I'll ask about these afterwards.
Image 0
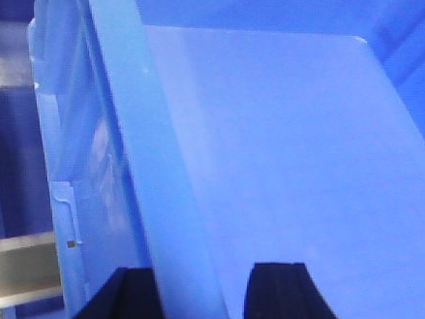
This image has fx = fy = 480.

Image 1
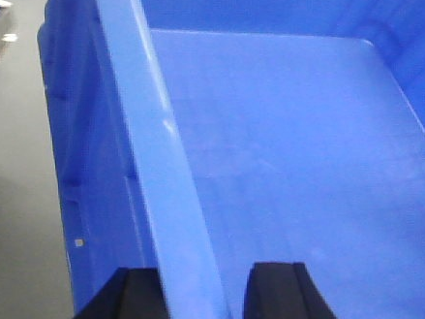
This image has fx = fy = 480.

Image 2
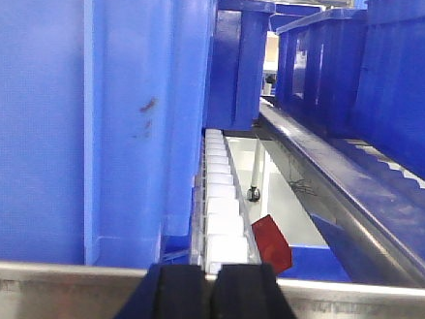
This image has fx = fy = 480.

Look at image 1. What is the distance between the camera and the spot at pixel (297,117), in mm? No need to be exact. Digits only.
364
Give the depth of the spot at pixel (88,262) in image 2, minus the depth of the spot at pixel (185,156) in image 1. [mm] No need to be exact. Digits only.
84
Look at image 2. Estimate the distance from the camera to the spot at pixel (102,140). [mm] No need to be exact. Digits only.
188
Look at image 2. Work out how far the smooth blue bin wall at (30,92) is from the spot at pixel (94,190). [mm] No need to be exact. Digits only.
45
